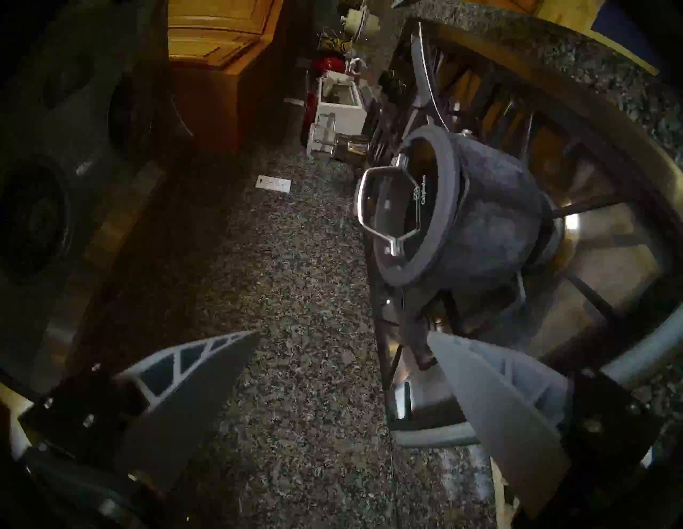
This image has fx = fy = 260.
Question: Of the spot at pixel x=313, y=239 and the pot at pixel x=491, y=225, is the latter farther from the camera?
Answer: Nope

